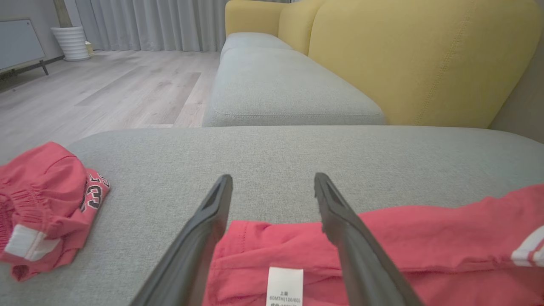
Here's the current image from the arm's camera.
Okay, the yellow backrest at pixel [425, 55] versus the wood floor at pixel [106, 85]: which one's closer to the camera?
The yellow backrest
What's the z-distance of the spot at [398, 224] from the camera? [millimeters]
187 millimeters
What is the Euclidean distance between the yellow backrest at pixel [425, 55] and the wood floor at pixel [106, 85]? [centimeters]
220.1 centimeters
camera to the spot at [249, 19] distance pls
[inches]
93.7 inches
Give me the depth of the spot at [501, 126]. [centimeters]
61.3 centimeters
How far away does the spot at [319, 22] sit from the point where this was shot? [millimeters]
1259 millimeters
